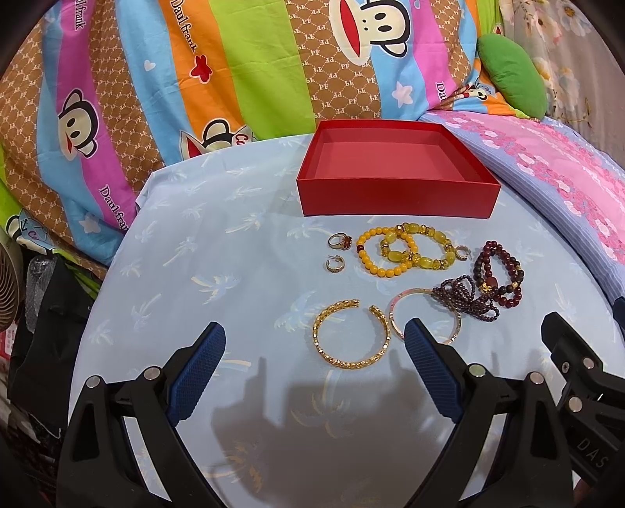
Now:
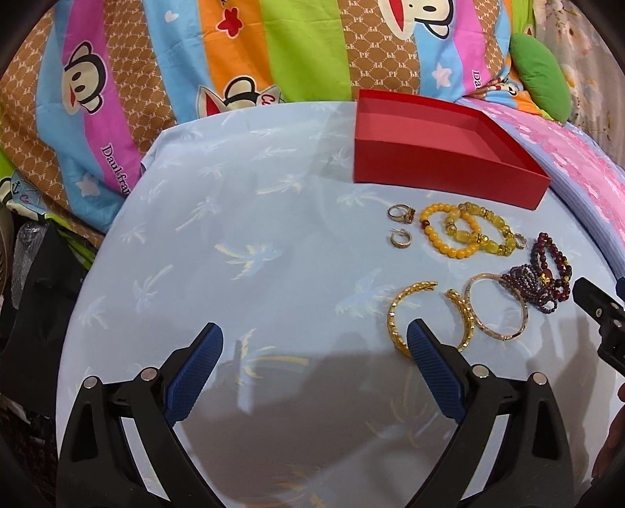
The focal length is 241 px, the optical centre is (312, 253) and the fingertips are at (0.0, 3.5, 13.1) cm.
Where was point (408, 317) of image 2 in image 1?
[332, 330]
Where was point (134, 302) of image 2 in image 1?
[132, 323]
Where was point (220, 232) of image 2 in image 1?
[196, 266]
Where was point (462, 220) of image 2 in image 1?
[401, 240]
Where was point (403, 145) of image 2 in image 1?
[342, 180]
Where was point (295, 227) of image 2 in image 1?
[251, 260]
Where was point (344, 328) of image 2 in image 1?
[280, 339]
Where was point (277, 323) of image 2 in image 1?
[232, 335]
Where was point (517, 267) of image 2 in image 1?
[451, 280]
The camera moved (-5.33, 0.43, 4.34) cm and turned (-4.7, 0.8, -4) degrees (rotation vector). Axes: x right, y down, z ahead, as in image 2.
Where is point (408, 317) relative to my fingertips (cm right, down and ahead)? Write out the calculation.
In image 1: (332, 330)
Lens distortion: too large to triangulate
Estimated depth ≈ 14.5 cm
Right of the camera ≈ 6.2 cm
Down from the camera ≈ 4.2 cm
Offset = (right, down, depth) - fingertips = (6.2, 4.2, 14.5) - (0.0, 3.5, 13.1) = (6.2, 0.7, 1.4) cm
Would closing now pinch that exact spot? no
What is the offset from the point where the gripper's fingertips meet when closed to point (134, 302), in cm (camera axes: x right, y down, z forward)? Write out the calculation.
In image 1: (132, 323)
Lens distortion: too large to triangulate
Estimated depth ≈ 16.6 cm
Right of the camera ≈ -15.7 cm
Down from the camera ≈ 4.3 cm
Offset = (right, down, depth) - fingertips = (-15.7, 4.3, 16.6) - (0.0, 3.5, 13.1) = (-15.7, 0.8, 3.5) cm
Would closing now pinch that exact spot? no
